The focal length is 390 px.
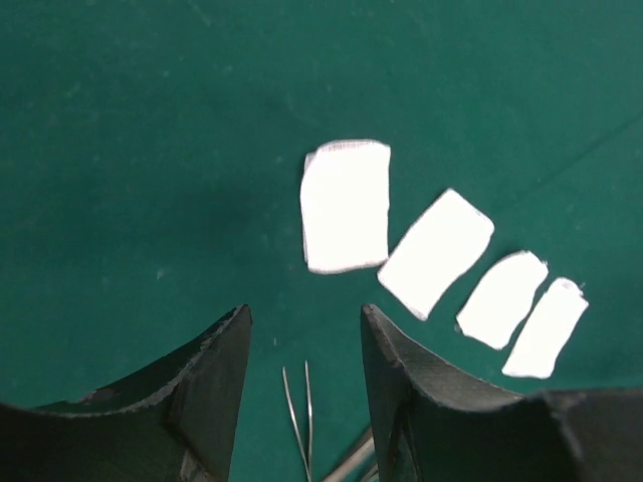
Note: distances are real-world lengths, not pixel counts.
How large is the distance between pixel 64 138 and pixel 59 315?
0.082 m

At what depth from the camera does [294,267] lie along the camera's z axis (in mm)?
210

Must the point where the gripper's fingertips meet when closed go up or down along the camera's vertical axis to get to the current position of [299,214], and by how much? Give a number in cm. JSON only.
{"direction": "up", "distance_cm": 4.0}

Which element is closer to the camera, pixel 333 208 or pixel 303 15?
pixel 303 15

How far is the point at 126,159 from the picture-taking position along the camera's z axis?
0.169 meters

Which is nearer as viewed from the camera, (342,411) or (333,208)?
(333,208)

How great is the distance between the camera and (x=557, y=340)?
0.967ft

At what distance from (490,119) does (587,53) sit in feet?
0.233

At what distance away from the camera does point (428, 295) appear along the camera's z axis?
0.794 feet

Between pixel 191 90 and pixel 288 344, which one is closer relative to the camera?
pixel 191 90

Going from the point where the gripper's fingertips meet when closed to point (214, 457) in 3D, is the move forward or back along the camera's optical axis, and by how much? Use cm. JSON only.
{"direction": "back", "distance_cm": 5.3}

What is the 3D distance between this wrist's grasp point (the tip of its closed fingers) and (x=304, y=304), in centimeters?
7.1

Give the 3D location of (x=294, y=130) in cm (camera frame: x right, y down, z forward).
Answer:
(-1.6, -5.5, 18.7)

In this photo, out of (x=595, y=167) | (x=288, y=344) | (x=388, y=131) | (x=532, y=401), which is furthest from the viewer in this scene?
(x=595, y=167)

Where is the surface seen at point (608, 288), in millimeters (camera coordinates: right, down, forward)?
(213, 34, 294)

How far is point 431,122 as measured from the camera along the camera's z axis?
0.207 m

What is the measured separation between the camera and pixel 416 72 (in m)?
0.196

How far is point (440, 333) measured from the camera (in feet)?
0.843

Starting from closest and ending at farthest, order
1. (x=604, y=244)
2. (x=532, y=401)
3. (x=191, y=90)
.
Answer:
(x=532, y=401), (x=191, y=90), (x=604, y=244)

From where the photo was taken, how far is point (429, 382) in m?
0.077

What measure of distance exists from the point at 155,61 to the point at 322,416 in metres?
0.216

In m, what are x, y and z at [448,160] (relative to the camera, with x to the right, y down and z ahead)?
(0.067, -0.047, 0.217)

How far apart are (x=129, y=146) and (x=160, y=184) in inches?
0.79

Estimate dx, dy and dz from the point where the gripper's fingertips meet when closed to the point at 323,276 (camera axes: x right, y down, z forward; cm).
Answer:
(0.5, -0.7, 6.8)

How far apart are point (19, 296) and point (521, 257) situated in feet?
0.907

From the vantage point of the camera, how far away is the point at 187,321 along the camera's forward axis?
201 mm

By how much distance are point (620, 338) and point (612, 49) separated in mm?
226
